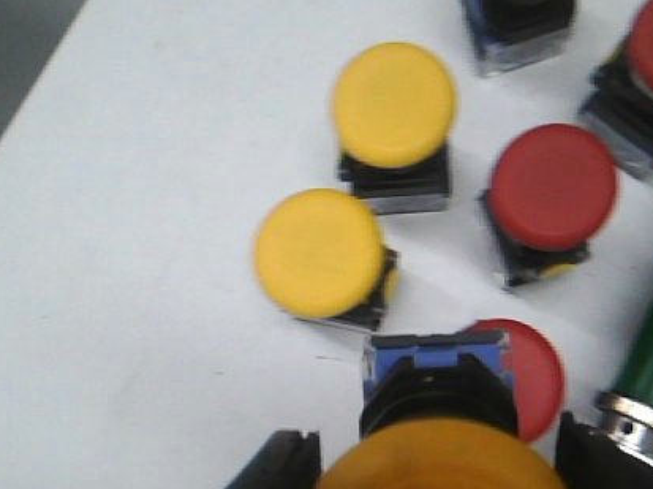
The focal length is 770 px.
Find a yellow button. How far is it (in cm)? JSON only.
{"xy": [392, 103], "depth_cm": 23.0}
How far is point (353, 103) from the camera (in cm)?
23.0
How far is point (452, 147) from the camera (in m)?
0.306
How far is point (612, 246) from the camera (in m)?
0.299
